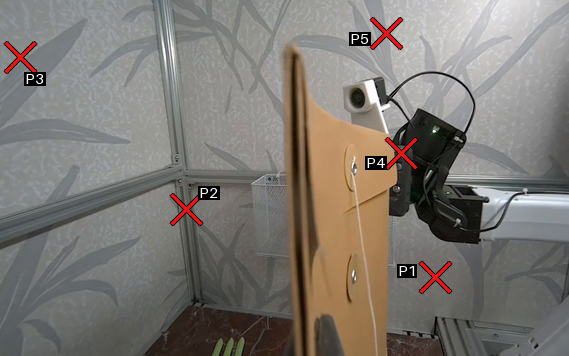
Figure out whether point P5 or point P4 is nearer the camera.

point P4

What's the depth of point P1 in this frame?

71.3cm

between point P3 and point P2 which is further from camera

point P2

